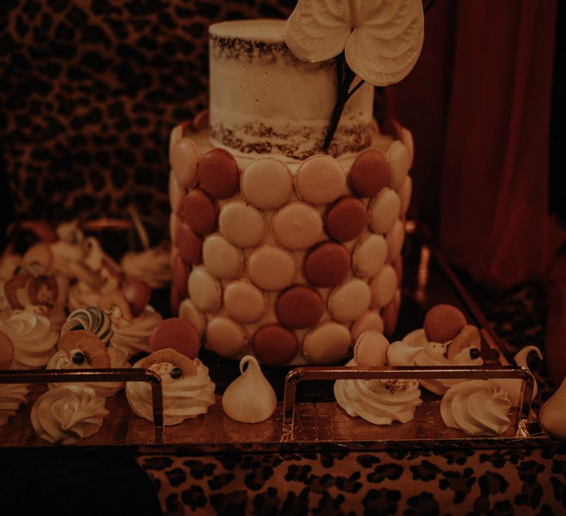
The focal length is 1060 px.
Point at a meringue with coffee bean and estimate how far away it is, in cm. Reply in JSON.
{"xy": [174, 374], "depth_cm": 82.3}
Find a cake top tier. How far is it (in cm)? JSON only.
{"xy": [277, 97], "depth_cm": 84.6}
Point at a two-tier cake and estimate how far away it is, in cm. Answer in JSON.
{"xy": [284, 206], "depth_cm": 84.6}
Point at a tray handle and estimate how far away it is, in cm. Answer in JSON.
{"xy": [398, 374], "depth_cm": 79.9}
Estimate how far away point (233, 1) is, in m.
1.031
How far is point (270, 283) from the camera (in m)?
0.863
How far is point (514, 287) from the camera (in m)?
1.045
